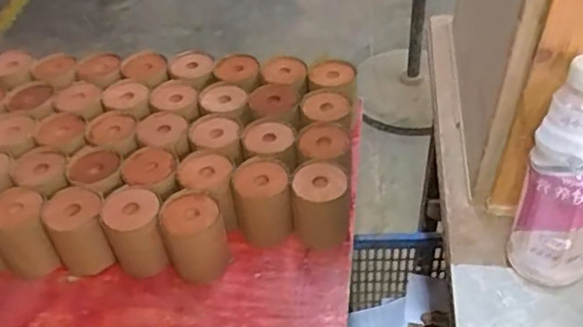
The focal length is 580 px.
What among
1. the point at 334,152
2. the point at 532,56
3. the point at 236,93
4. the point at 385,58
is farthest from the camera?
the point at 385,58

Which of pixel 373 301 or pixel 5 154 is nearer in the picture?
pixel 5 154

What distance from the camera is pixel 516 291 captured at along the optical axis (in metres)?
0.50

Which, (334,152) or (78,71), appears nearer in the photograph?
(334,152)

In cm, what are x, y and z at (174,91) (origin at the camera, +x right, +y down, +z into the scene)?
(-20.1, -12.4, 98.9)

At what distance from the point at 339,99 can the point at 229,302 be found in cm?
37.5

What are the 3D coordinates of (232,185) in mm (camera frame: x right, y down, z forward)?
(-84, 32, 811)

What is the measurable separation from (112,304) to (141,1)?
1.70m

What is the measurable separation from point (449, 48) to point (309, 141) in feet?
0.80

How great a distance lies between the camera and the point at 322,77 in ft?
3.28

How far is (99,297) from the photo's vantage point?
32.49 inches

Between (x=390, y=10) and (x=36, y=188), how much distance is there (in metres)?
1.64

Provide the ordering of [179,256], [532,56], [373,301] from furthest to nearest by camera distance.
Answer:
[373,301], [179,256], [532,56]

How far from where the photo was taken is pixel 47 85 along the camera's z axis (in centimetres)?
102.7

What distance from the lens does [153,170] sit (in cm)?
85.4

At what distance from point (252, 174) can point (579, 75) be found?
1.633 feet

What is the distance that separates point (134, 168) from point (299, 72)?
338 mm

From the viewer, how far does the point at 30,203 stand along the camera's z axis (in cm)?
81.8

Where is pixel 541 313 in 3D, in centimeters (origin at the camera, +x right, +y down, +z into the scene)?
(21.1, 12.8, 48.6)

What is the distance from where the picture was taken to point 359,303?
4.025 ft

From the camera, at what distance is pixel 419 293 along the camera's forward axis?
1157 millimetres

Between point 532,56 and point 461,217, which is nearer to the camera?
point 532,56

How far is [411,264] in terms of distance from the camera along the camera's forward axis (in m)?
1.14
